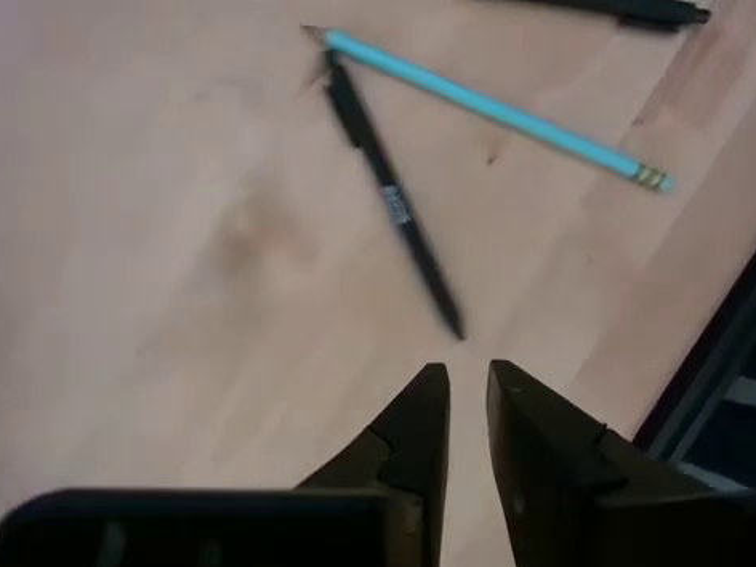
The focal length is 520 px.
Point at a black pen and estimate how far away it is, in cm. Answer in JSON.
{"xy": [340, 88], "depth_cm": 23.3}
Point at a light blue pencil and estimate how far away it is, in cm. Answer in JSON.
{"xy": [506, 114], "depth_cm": 24.4}
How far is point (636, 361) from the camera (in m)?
0.270
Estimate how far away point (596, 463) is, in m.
0.062
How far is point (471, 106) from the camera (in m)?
0.242
